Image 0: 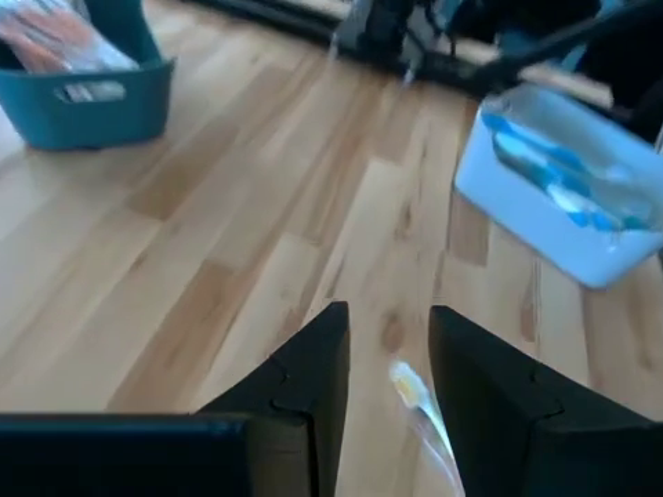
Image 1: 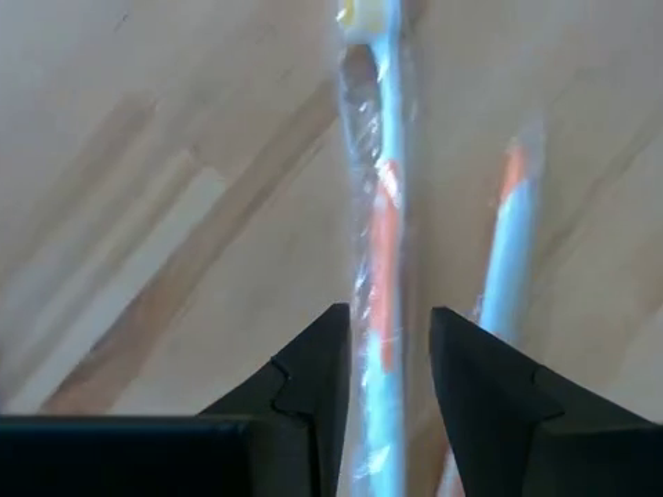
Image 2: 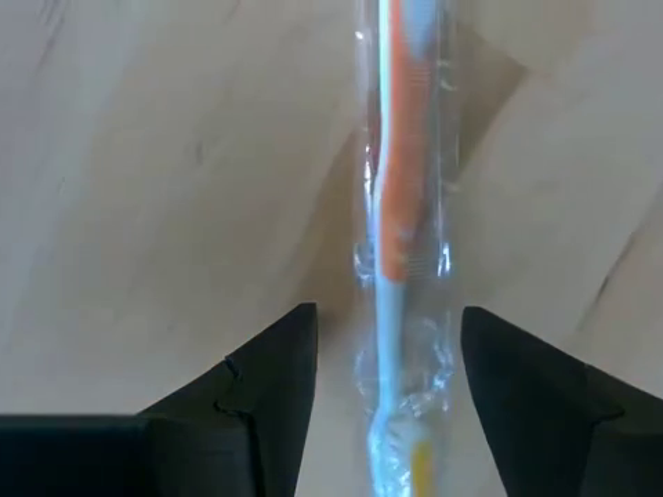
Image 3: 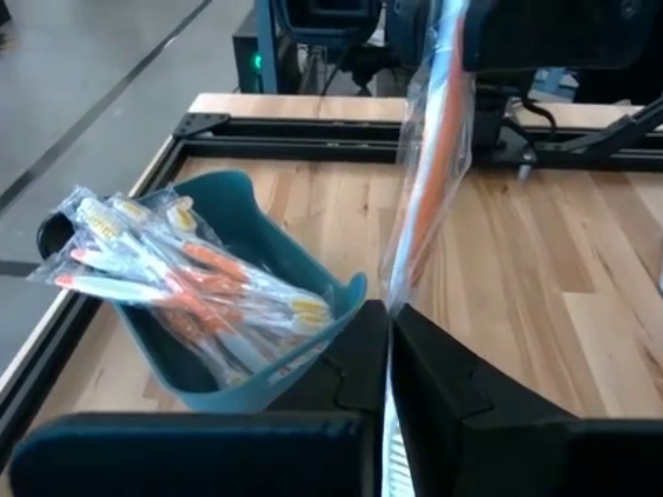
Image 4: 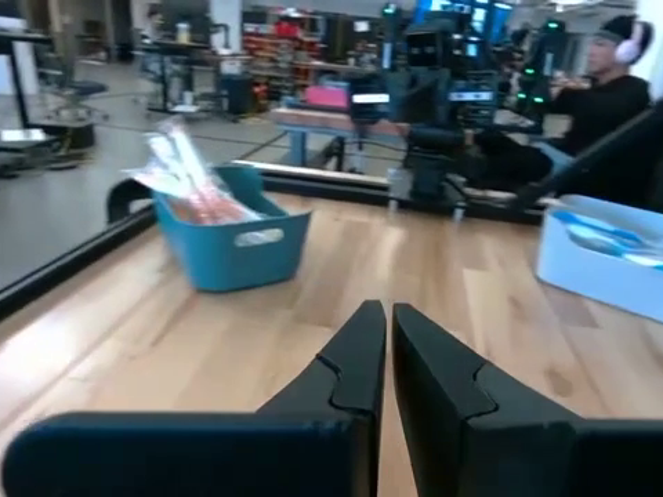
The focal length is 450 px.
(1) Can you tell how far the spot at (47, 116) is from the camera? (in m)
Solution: About 4.307 metres.
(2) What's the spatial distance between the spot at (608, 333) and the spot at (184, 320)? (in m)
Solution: About 0.414 metres.
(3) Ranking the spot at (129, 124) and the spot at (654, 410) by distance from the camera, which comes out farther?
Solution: The spot at (129, 124).
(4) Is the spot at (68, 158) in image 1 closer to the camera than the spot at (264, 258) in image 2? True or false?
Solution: False.
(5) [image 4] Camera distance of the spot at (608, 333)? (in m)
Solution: About 0.436 metres.
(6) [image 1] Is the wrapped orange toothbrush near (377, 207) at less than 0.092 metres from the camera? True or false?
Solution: False.
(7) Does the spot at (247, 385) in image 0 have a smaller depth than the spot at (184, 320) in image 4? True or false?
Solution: True.
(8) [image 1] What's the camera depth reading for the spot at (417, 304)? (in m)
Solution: About 0.146 metres.
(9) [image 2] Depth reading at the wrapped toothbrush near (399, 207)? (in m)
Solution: About 0.111 metres.
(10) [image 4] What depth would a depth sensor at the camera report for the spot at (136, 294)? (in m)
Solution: About 0.447 metres.
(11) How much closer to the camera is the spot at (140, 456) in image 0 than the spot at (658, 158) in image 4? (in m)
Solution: 0.665 metres.
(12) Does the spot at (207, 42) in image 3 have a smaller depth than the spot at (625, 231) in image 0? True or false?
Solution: False.
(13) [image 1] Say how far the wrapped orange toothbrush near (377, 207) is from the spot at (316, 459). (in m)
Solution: About 0.092 metres.
